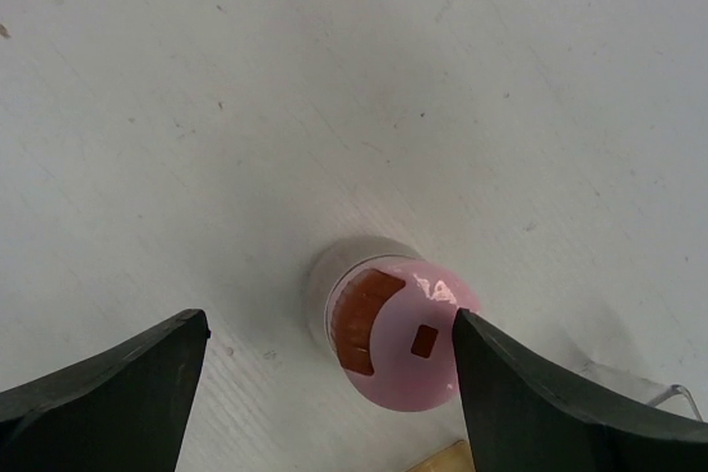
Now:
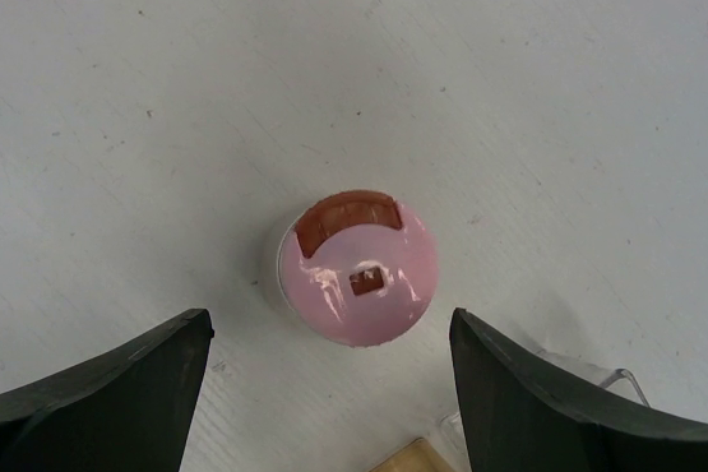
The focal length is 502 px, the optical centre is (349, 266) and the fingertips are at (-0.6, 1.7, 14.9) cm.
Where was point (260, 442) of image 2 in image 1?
[305, 431]
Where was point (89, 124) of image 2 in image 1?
[163, 112]
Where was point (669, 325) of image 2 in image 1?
out of view
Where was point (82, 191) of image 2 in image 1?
[151, 176]
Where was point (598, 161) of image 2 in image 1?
[660, 175]
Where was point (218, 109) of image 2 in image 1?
[286, 103]
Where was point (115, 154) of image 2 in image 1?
[185, 143]
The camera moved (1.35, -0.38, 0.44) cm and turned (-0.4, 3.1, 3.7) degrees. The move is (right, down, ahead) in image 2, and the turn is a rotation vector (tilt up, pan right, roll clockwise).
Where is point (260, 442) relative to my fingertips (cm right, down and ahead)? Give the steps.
Same point in image 1: (305, 431)
Lens distortion: small
With the camera's turn undone = (305, 431) rotated by (0.4, -3.1, -3.7) degrees = (288, 431)
Shift in x = 288 - 260 = 28 px
Pixels from centre = 288 - 349 = -61 px
Depth = (focal length * move right - pixels from centre * move ahead) / shift = (502 * 1.35 - (-61) * 0.44) / 28 = (677.7 - (-26.84)) / 28 = 704.54 / 28 = 25.2 cm
Right of the camera = (x - centre x) * depth / focal length = (260 - 349) * 25.2 / 502 = -4.5 cm
Down from the camera = (y - centre y) * depth / focal length = (442 - 266) * 25.2 / 502 = 8.8 cm
Offset = (right, down, depth) - fingertips = (-4.5, 8.8, 25.2) - (-0.6, 1.7, 14.9) = (-3.9, 7.1, 10.3) cm
Would closing now pinch that exact spot? no
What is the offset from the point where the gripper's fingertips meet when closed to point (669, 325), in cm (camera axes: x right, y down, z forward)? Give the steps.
Same point in image 1: out of view, so can't triangulate
Depth by eye: about 28.5 cm
Right of the camera: about 18.4 cm
Down from the camera: about 3.4 cm
Offset = (right, down, depth) - fingertips = (18.4, 3.4, 28.5) - (-0.6, 1.7, 14.9) = (19.0, 1.7, 13.6) cm
Would closing now pinch that exact spot? no
